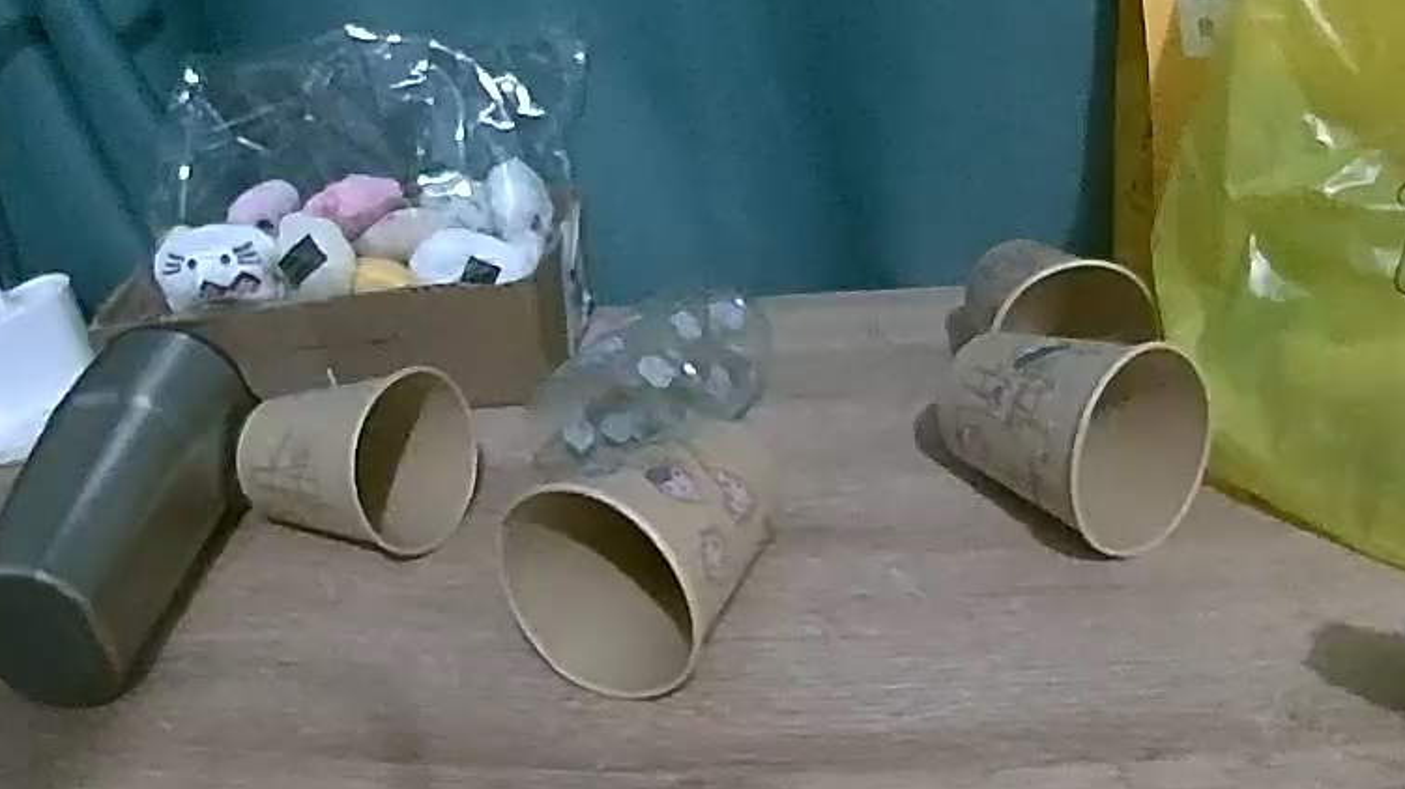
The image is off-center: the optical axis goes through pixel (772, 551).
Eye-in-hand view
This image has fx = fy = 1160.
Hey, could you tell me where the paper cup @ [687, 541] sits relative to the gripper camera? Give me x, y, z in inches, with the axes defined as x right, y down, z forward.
(-0.9, 0.3, 13.2)
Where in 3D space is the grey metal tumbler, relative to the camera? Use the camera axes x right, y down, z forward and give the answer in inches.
(-9.3, -0.2, 14.7)
